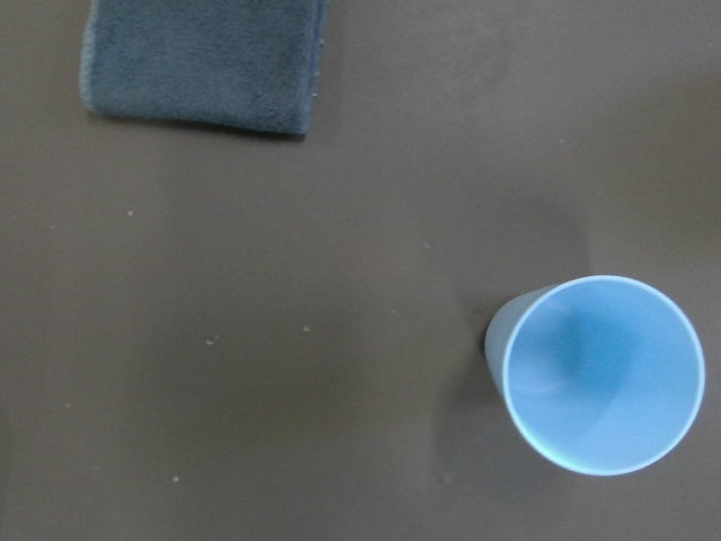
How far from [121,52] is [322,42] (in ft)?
0.360

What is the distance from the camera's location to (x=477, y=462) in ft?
0.933

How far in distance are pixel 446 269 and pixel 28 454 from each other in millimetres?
255

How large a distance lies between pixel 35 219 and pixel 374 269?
0.631 feet

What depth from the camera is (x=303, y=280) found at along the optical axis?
28.7 cm

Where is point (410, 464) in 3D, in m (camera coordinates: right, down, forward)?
(0.027, 0.107, 0.285)

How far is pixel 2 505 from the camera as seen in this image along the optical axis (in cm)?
29.1

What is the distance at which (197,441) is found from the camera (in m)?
0.288

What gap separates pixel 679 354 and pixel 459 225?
0.121m

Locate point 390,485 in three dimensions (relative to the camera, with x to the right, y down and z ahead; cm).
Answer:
(1.6, 11.8, 28.5)

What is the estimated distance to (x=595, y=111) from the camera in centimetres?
28.4

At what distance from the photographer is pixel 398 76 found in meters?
0.287

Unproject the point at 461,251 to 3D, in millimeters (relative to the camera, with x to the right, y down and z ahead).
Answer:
(54, -9, 285)

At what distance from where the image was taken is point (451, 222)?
0.937 ft

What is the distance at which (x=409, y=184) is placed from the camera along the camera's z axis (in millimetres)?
286

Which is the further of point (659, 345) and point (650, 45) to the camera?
point (650, 45)

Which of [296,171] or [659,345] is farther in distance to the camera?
[296,171]

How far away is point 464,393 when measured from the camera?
28.5 centimetres
